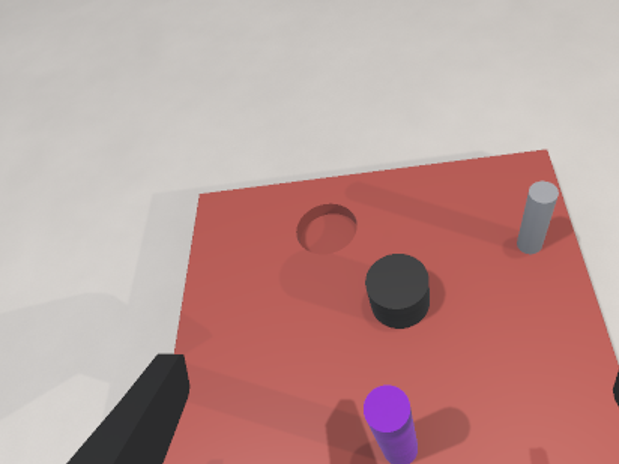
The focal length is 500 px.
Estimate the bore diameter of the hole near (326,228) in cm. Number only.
3
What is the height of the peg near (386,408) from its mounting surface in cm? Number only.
5
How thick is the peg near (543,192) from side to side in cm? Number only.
1
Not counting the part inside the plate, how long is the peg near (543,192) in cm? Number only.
3
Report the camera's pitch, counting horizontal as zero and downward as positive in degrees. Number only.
52
